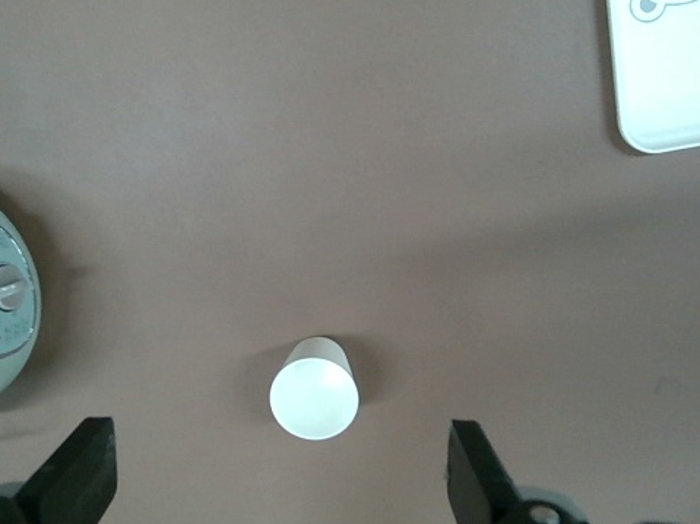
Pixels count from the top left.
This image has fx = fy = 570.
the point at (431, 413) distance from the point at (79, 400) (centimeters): 37
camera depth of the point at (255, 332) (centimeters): 57
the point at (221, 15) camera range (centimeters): 50
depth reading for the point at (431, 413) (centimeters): 59
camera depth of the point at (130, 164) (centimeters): 53
